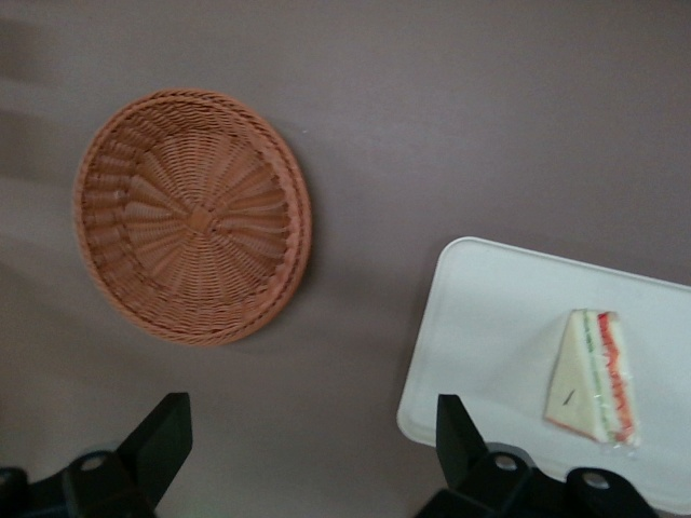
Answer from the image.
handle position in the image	Not in frame.
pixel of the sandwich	(591,376)
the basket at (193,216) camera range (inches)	20.4
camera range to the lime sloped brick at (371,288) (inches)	Not visible.
